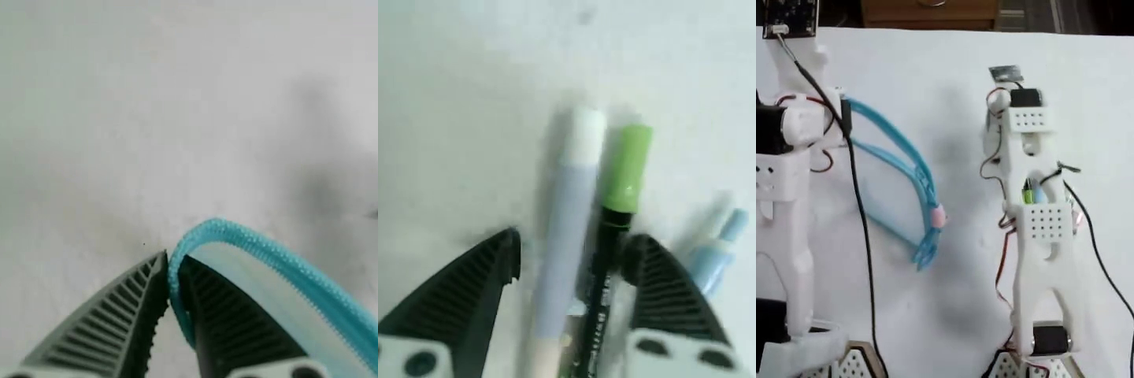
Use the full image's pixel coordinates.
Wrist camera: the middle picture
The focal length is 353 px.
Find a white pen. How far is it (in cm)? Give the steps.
Location: (570, 197)
Opposite edges: (547, 240), (583, 247)
Apparent span = √((583 − 547)² + (247 − 240)²) = 37 px
True span ≈ 1.2 cm
Distance = focal length × true span / apparent span = 353 × 1.2 / 37 = 11.4 cm
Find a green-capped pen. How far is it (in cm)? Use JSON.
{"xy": [623, 169], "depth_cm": 11.4}
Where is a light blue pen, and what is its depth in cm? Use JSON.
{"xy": [716, 247], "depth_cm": 12.2}
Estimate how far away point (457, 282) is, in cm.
10.0
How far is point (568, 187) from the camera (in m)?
0.113
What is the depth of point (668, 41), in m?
0.100
